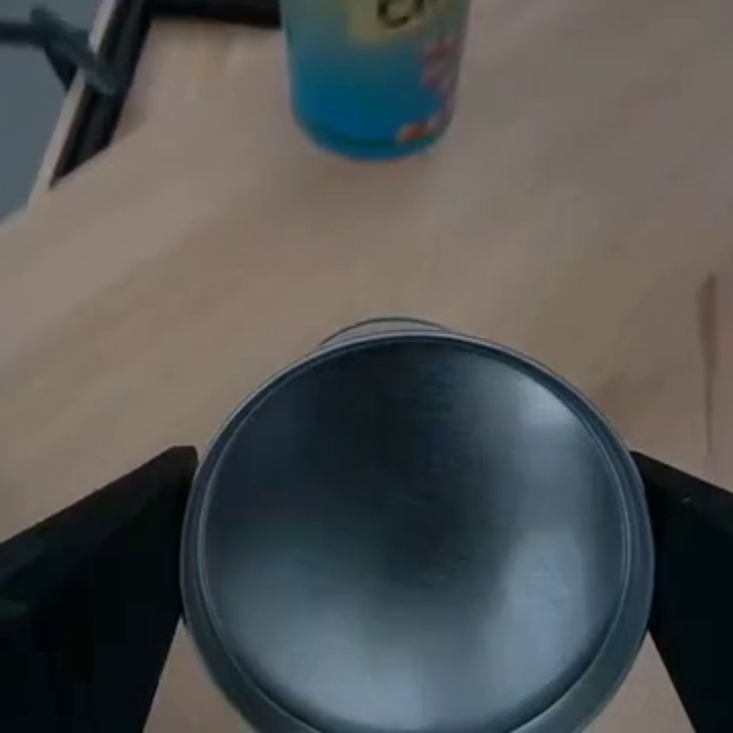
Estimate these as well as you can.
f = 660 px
Q1. In the OpenGL convention, where the camera looks down the negative z axis, which object has the more negative z value, the blue-topped can at pixel (x=375, y=47) or the round can at pixel (x=420, y=540)? Answer in JSON.
A1. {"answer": "the blue-topped can"}

Q2. With y measured downward from the top of the image, whose center has the lower y number, the blue-topped can at pixel (x=375, y=47) or the round can at pixel (x=420, y=540)? Answer in JSON.
A2. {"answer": "the blue-topped can"}

Q3. Sweeping upward from the bottom border of the picture, would the round can at pixel (x=420, y=540) be reached after the blue-topped can at pixel (x=375, y=47)? Answer in JSON.
A3. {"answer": "no"}

